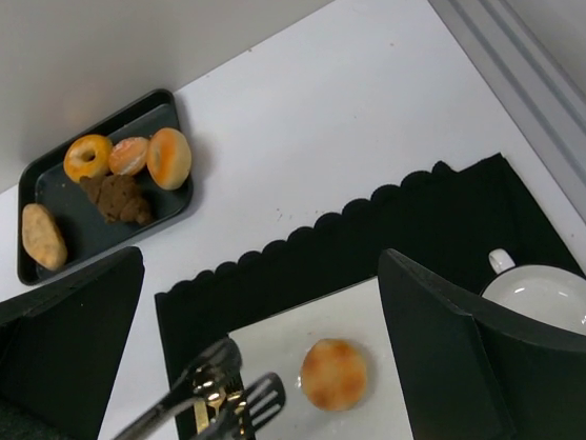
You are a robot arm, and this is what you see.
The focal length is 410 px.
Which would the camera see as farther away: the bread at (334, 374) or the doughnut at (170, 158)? the doughnut
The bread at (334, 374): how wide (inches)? 2.6 inches
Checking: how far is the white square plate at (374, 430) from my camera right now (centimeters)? 40.1 centimeters
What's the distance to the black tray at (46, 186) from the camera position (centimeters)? 74.6 centimeters
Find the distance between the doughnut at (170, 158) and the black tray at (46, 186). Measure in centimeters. 33.0 centimeters
